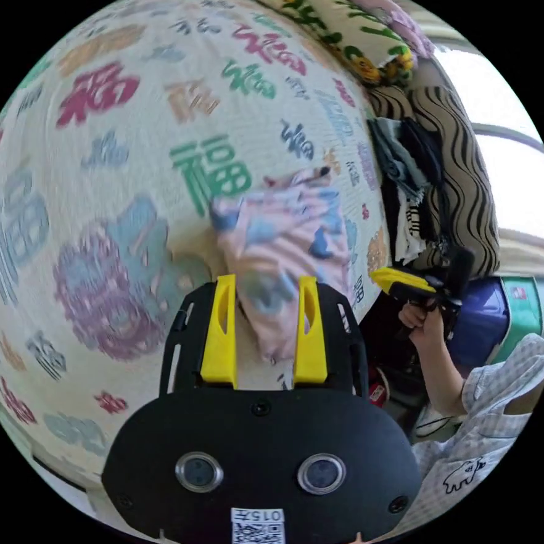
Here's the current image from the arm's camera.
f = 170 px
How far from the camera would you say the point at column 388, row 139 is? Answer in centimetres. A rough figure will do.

Around 40 cm.

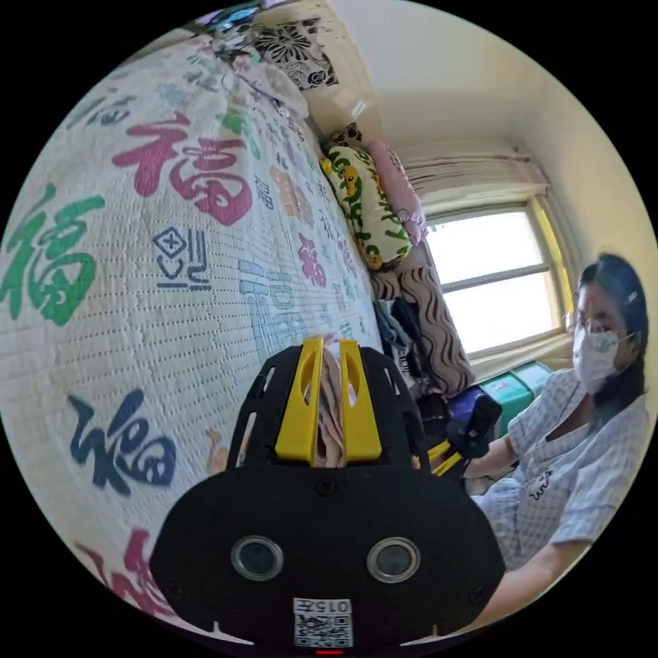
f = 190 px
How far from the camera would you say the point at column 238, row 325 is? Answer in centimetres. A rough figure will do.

Around 17 cm.

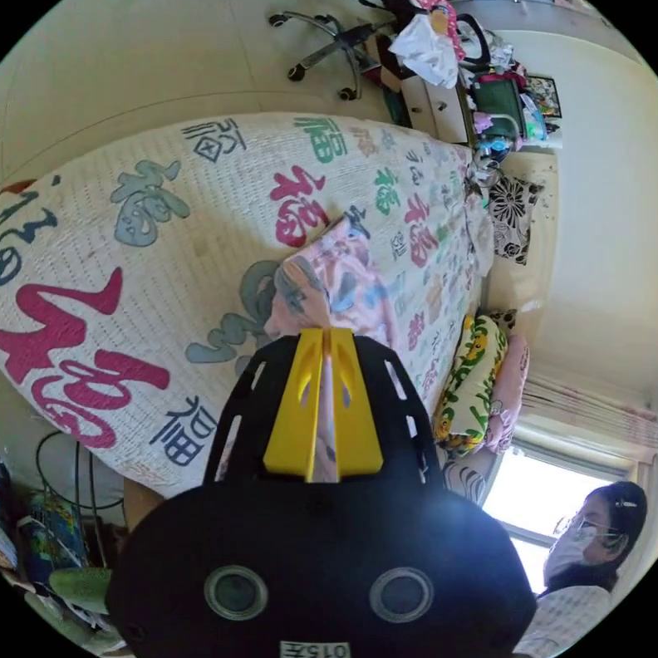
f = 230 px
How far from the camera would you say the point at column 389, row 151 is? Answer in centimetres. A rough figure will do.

Around 38 cm.

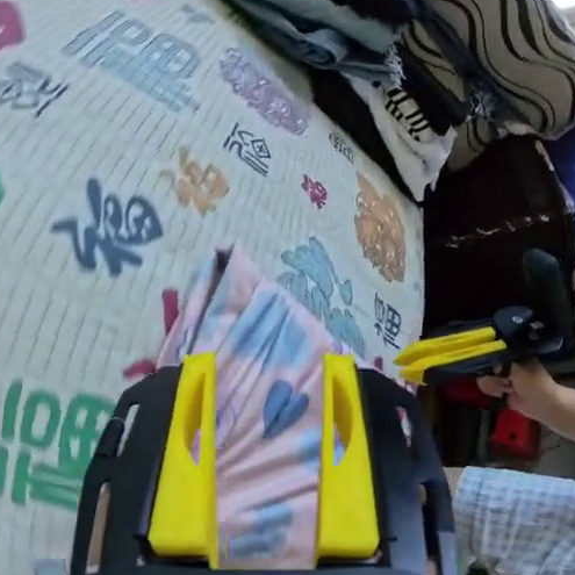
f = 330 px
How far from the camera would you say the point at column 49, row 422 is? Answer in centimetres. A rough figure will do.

Around 15 cm.

